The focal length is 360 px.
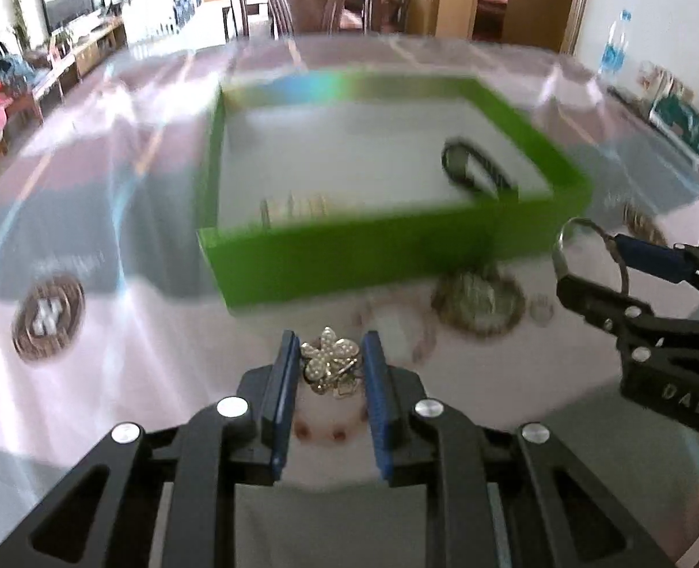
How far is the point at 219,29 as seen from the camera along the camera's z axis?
3.095 meters

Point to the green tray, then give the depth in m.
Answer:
[386, 254], 0.209 m

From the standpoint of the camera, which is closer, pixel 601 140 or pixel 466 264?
pixel 466 264

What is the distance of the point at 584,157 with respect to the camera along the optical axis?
378mm

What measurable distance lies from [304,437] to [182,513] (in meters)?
0.143

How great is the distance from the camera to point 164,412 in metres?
0.179

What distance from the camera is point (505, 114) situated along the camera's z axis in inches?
11.68

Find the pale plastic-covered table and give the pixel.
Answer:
(11, 242)

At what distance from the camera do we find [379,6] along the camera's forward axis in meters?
0.782

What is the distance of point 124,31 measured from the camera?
2.981 m

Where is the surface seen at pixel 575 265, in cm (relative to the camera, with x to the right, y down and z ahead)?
(19.7, -1.2, 26.2)

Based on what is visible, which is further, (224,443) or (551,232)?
(551,232)

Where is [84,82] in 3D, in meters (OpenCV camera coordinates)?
(-0.547, -0.405, 0.489)

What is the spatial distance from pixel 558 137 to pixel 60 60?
3689 millimetres

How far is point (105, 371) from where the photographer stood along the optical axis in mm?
188

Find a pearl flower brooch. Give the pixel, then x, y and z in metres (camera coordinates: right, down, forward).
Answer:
(333, 359), at (-0.005, 0.027, 0.125)

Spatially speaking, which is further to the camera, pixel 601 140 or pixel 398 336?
pixel 601 140

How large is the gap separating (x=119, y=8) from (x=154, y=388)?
5.600 metres

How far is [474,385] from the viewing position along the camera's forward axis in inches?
7.97

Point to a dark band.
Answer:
(472, 167)

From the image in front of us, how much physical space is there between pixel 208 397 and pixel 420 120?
1.112ft
